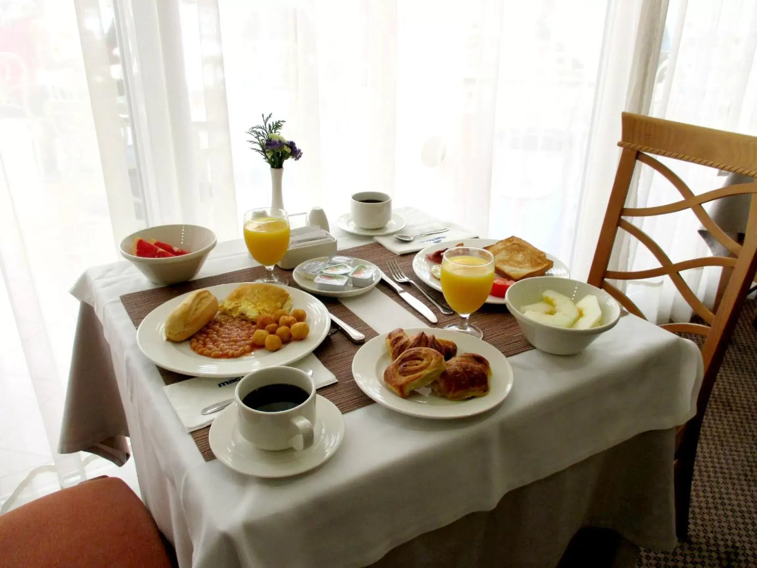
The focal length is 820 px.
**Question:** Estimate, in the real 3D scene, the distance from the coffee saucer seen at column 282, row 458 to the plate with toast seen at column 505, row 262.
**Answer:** 60 centimeters

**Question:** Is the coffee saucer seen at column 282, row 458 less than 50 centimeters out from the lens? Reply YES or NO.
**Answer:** NO

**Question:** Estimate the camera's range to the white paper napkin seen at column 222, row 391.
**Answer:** 107 centimeters

